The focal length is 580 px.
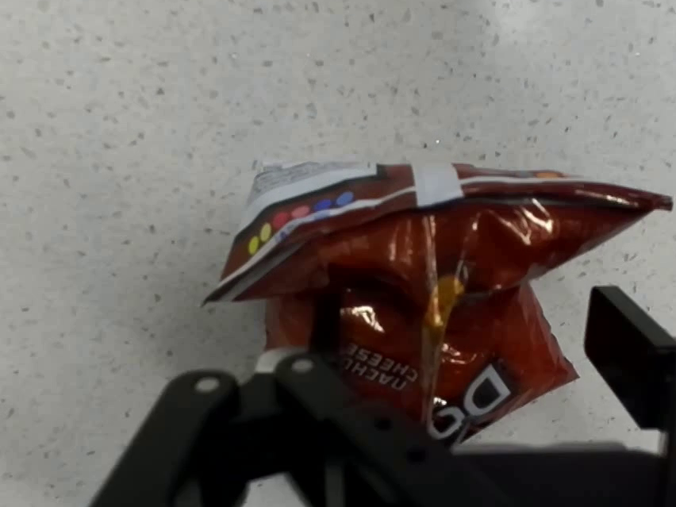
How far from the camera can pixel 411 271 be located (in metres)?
0.152

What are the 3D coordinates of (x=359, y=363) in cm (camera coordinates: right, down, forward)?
(0.6, 3.1, 16.3)

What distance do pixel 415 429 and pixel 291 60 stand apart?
15.1 cm

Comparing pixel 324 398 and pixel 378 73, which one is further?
pixel 378 73

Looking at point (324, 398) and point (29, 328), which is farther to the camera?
point (29, 328)

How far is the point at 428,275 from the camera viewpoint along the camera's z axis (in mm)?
153

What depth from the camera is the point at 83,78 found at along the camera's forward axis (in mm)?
205

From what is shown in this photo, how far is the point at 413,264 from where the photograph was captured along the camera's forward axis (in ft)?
0.498

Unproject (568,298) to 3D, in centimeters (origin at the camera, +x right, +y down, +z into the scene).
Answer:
(9.9, 1.9, 24.6)

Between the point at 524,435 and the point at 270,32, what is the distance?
20.8 centimetres

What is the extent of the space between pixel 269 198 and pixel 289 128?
4.9 centimetres

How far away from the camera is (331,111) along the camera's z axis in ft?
0.698

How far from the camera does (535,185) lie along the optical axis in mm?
152

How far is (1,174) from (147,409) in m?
0.108

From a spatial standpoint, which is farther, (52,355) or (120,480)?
(52,355)

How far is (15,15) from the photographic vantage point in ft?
0.647

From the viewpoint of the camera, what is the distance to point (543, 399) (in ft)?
0.864

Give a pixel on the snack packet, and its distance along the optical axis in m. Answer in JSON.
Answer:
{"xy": [402, 253], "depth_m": 0.151}
